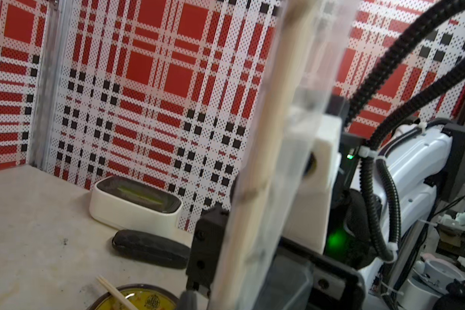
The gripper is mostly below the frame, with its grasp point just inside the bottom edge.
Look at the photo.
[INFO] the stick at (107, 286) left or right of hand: left
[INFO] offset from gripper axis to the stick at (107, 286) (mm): left 158, then down 243
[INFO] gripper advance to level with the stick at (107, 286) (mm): 197
